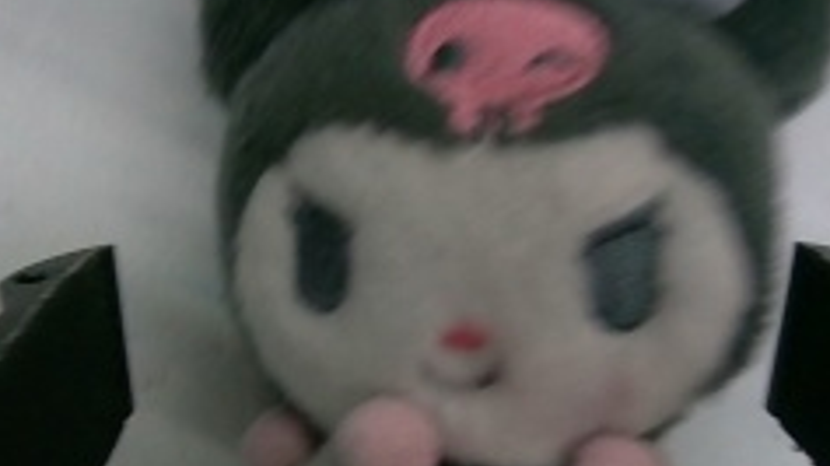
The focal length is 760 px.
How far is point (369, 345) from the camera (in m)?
0.074
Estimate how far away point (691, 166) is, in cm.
7.0
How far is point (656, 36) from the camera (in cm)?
7.5
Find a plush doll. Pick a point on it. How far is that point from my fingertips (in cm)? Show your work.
Where the fingertips would meet: at (427, 295), depth: about 11.2 cm
Plush doll: at (509, 78), depth: about 7.4 cm
Ahead = object depth - fingertip depth = 7.4 - 11.2 = -3.8 cm
Right of the fingertips: about 0.5 cm
Down from the fingertips: about -2.3 cm
Straight-line distance = sqrt(ahead^2 + right^2 + down^2) = sqrt((-3.8)^2 + 0.5^2 + (-2.3)^2) = 4.5 cm
